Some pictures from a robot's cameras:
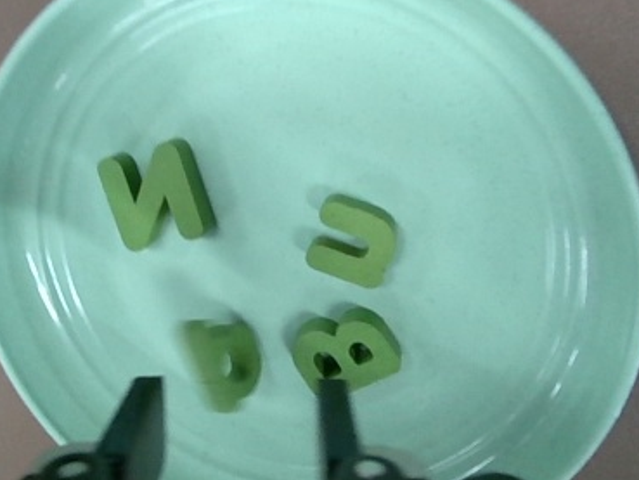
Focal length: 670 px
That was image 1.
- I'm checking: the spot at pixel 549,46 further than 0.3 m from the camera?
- no
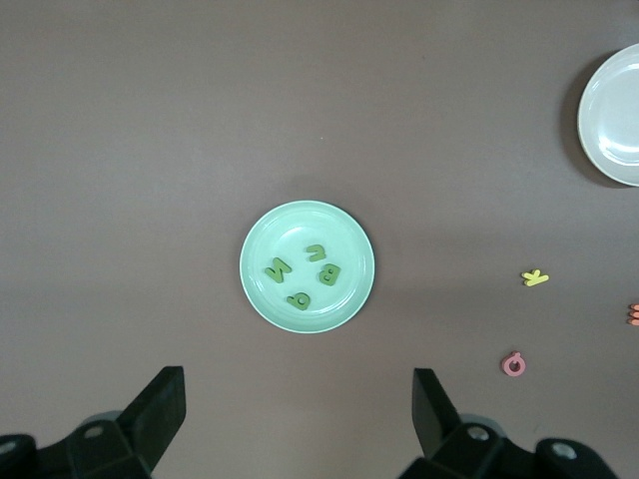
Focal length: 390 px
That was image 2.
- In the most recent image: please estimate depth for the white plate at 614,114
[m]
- 0.549 m
